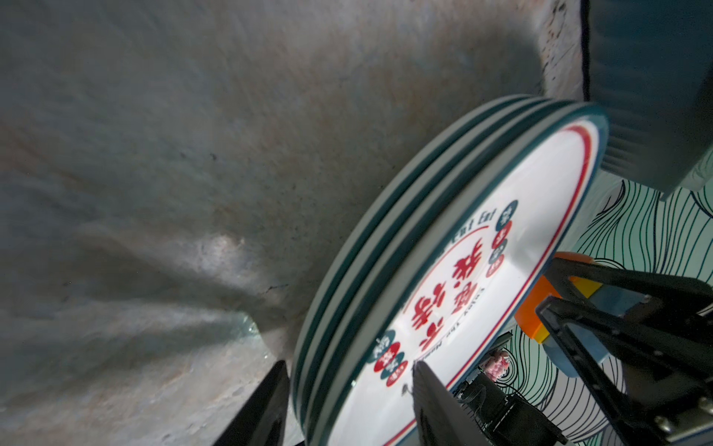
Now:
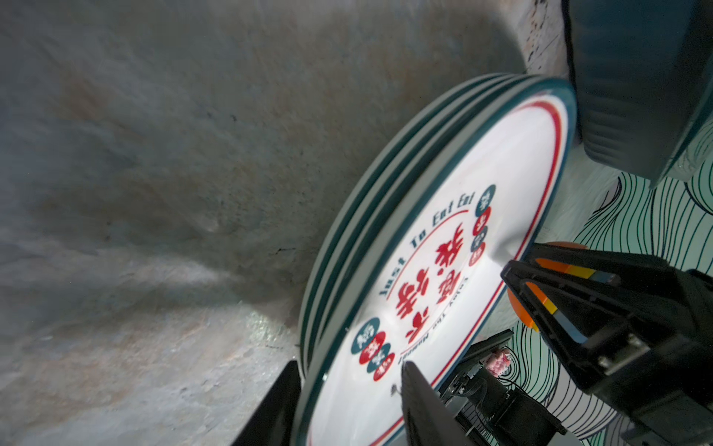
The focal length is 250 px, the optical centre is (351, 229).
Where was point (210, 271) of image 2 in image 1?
[191, 318]
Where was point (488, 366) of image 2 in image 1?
[487, 370]
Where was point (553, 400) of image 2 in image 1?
[550, 403]
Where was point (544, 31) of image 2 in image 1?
[561, 40]
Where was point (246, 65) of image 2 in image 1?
[226, 97]
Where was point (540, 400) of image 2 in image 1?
[537, 403]
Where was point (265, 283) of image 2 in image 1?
[254, 322]
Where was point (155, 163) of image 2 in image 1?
[118, 214]
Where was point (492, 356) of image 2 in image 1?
[491, 360]
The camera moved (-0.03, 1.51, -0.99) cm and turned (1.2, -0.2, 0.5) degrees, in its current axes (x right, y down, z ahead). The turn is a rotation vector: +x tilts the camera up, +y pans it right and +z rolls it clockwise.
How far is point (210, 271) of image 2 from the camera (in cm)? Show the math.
Match in image 1: (191, 318)
Lens distortion: small
With the camera's turn undone = (191, 318) rotated by (-1.2, 0.2, -0.5) degrees = (192, 325)
Parallax in y = 325 − 271 = 54 px
Pixels from centre = 325 − 229 = 96 px
Depth = (focal length × move down − pixels from centre × move ahead) / parallax = (250 × 1.51 − 96 × (-0.99)) / 54 = (377.5 − (-95.04)) / 54 = 472.54 / 54 = 8.8 cm
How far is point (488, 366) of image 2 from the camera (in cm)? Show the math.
Match in image 1: (487, 370)
Lens distortion: small, but non-square pixels can throw off triangulation
Depth ≈ 55.9 cm
